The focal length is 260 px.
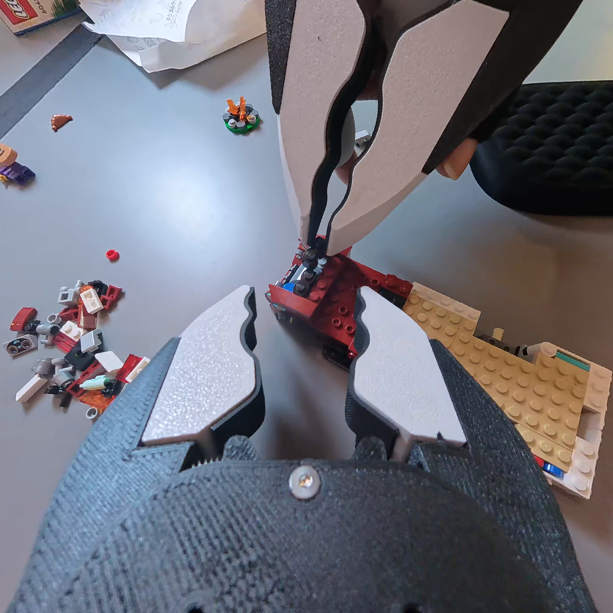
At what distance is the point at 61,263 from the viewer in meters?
0.193

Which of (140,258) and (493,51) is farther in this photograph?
(140,258)

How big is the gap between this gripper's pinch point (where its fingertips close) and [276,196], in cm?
10.6

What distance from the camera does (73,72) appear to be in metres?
0.282

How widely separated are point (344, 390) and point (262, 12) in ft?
1.317

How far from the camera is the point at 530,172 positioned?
183 millimetres

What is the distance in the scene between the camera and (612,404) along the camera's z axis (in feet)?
0.471

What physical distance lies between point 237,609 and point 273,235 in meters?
0.187

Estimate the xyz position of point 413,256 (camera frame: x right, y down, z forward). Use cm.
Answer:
(7.7, -3.6, 18.4)

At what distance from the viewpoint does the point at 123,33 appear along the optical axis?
268mm

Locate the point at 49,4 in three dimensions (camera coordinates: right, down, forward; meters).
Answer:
(-0.311, -0.366, 0.311)

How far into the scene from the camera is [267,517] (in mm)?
45

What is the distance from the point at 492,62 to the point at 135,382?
0.139 metres

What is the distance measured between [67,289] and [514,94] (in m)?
0.262

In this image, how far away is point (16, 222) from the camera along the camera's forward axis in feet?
0.686

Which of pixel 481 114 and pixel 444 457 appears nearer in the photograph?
pixel 444 457

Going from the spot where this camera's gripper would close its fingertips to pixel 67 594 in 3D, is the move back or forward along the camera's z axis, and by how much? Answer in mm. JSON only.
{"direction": "back", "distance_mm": 107}

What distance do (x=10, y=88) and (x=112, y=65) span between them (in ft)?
0.357

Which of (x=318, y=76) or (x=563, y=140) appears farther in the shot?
(x=563, y=140)

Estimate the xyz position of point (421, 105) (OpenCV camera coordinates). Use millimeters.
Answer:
(38, -66, 85)

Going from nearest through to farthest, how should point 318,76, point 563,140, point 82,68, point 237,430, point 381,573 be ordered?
point 381,573 → point 237,430 → point 318,76 → point 563,140 → point 82,68

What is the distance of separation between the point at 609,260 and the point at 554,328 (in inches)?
2.79

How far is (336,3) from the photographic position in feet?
0.270

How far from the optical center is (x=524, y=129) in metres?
0.197

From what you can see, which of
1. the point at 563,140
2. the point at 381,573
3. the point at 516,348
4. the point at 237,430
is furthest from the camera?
the point at 563,140

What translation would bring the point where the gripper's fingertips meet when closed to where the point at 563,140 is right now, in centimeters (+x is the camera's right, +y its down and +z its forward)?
(19.1, -11.4, 4.6)

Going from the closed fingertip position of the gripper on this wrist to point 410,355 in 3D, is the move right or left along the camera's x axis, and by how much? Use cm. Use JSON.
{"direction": "right", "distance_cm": 3.5}
